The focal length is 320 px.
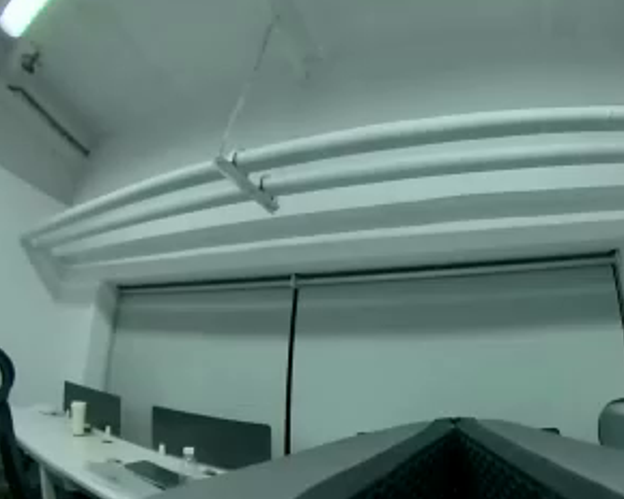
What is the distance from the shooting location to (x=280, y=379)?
1.757 meters

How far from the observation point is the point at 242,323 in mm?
2023

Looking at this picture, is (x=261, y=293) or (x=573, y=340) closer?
(x=573, y=340)

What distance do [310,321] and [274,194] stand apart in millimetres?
697

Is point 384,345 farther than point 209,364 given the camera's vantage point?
No

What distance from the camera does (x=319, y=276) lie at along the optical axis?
184.9 cm

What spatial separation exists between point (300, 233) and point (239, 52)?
1413mm

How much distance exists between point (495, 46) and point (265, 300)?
2081 mm

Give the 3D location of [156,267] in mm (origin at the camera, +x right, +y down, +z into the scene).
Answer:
(-1062, 115, 2311)

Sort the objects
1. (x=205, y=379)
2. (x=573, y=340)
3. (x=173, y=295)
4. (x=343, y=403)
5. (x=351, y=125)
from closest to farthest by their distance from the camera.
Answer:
(x=573, y=340)
(x=343, y=403)
(x=351, y=125)
(x=205, y=379)
(x=173, y=295)

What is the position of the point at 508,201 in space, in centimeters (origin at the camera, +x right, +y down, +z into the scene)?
(84.7, -22.9, 124.3)

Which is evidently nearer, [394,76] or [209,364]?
[394,76]

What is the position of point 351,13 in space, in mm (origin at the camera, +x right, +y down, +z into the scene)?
(139, -1463, 1821)

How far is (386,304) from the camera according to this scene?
1614 millimetres

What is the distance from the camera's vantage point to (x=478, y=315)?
53.21 inches

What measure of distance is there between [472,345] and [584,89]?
1524mm

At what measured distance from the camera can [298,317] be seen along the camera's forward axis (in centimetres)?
184.8

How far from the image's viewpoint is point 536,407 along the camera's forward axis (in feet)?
3.493

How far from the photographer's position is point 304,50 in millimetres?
2034

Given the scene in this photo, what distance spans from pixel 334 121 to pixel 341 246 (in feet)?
2.545

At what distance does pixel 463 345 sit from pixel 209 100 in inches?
99.69

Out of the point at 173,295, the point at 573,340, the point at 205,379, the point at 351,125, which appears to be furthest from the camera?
the point at 173,295

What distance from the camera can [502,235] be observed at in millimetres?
1240
